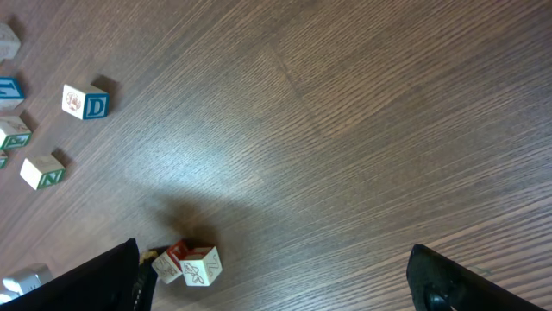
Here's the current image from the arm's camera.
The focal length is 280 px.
<question>The pale wooden cube at (200, 264) — how wide is it in reality in mm? Return JSON.</question>
<answer>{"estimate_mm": 40}</answer>
<question>Compute the depth of the green-faced cube at (43, 171) in camera coordinates. Report lengths in mm. Return JSON.</question>
<answer>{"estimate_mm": 342}</answer>
<question>Could you estimate how far the pale wooden cube at (200, 264) is from the camera in mm? Return JSON.</question>
<answer>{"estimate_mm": 290}</answer>
